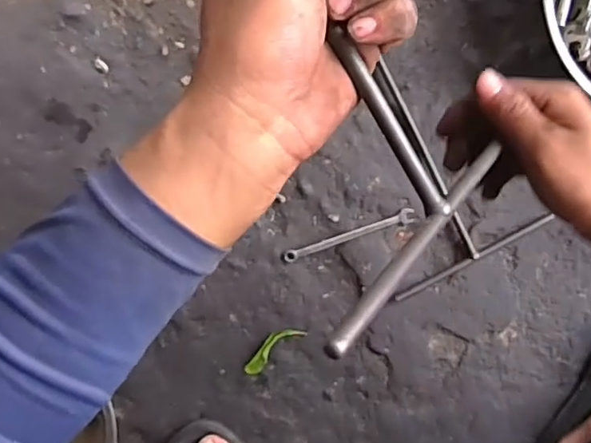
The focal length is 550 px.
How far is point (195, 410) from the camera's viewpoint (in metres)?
0.617

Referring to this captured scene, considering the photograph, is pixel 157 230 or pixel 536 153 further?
pixel 536 153

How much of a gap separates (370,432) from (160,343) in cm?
25.5

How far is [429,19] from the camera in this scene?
0.569m

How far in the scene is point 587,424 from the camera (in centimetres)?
57.4

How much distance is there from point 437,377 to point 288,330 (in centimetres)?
17.6

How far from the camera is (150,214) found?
0.229 m

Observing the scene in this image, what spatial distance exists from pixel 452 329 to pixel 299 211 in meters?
0.217

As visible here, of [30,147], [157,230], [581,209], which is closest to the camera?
[157,230]

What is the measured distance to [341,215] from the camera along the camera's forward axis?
0.595 meters

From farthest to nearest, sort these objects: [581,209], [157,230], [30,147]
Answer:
1. [30,147]
2. [581,209]
3. [157,230]

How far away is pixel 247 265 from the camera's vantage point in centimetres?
60.4

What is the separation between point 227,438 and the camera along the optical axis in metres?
0.599

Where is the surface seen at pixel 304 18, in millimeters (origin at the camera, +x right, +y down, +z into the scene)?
(4, -78, 207)

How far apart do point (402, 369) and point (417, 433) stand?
8.7 cm

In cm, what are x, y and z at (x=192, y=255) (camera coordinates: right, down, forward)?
(-4.3, 1.4, 24.2)

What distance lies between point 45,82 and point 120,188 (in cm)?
40.4

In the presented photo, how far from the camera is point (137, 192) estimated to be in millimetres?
230

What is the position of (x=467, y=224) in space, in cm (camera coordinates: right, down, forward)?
(19.1, 0.3, 59.2)

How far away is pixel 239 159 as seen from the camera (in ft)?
0.743

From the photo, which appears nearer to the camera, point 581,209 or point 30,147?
point 581,209

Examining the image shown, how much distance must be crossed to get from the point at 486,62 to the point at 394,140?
0.391 meters

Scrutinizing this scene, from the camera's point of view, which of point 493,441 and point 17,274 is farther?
point 493,441
